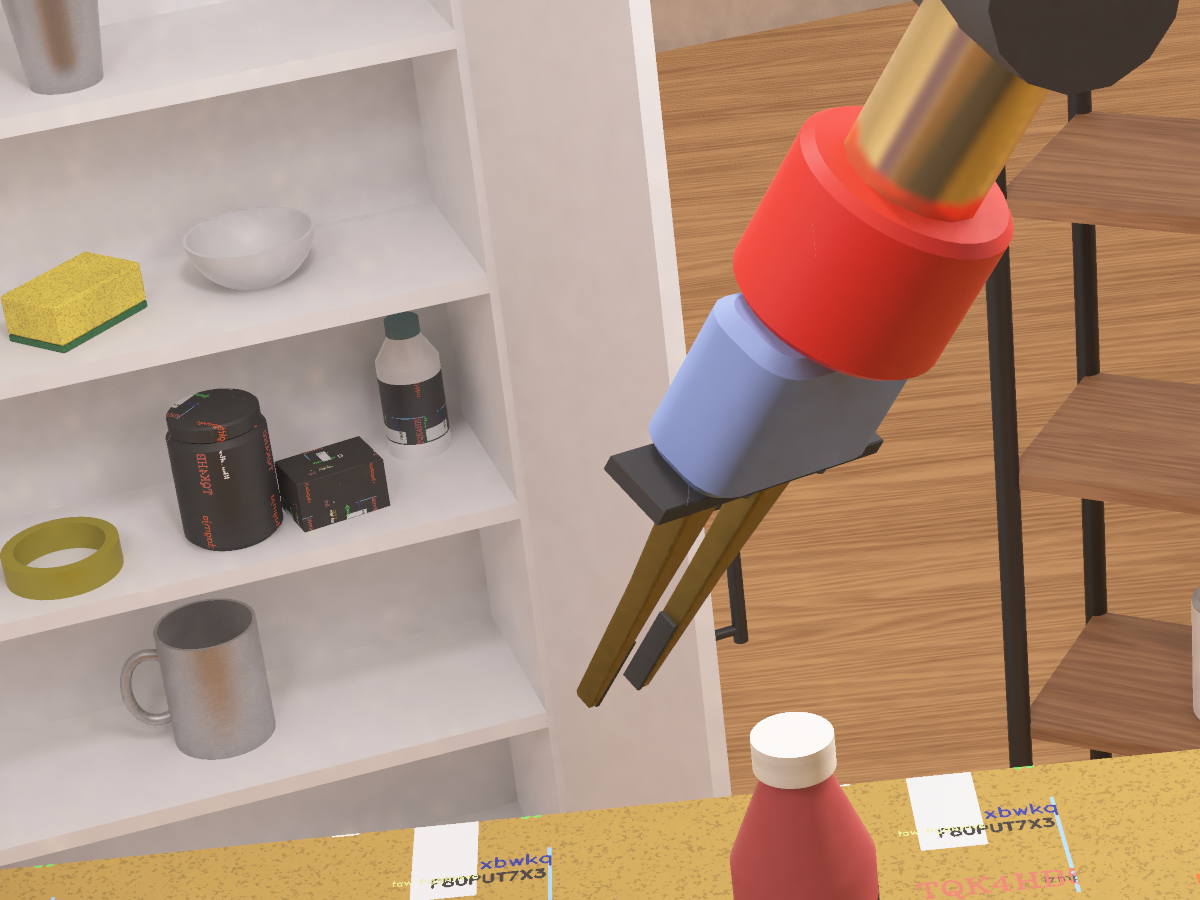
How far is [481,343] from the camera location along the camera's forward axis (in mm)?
2343

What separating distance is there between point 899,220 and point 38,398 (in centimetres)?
173.0

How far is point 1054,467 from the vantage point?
2199 millimetres

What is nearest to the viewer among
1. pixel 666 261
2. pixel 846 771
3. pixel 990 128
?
pixel 990 128

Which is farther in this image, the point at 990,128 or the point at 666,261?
the point at 666,261

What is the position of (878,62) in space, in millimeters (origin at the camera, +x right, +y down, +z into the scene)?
(443, -617, 4496)

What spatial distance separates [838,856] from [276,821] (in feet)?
5.490

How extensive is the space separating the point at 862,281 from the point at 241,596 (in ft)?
5.956

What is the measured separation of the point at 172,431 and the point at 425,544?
33.6cm

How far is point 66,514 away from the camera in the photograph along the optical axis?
7.923ft

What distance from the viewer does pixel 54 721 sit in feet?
8.237

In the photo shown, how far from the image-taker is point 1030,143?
411.2cm

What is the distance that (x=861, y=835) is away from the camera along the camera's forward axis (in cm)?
101.4

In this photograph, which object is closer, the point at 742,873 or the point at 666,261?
the point at 742,873

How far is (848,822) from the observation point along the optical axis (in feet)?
3.310

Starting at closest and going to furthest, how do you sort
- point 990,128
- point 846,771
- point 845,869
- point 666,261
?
point 990,128 → point 845,869 → point 666,261 → point 846,771

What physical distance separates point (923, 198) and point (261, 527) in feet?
5.311

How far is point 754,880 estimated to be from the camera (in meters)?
1.009

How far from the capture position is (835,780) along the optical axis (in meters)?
1.010

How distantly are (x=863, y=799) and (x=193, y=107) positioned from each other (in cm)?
123.1

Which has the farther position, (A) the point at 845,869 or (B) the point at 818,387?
(A) the point at 845,869

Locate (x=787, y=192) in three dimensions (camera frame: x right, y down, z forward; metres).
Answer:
(0.050, -0.069, 0.760)

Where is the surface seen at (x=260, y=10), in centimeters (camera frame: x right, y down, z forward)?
(-27.2, -35.2, 226.0)
